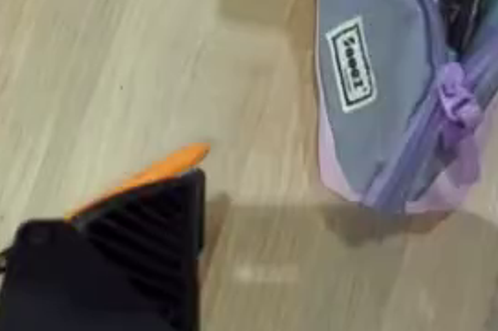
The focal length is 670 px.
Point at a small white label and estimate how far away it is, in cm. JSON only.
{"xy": [346, 37], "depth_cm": 30.3}
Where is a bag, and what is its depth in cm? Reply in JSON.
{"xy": [407, 94], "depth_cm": 27.2}
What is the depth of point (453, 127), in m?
0.26
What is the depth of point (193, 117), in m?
0.36
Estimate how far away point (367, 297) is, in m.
0.33
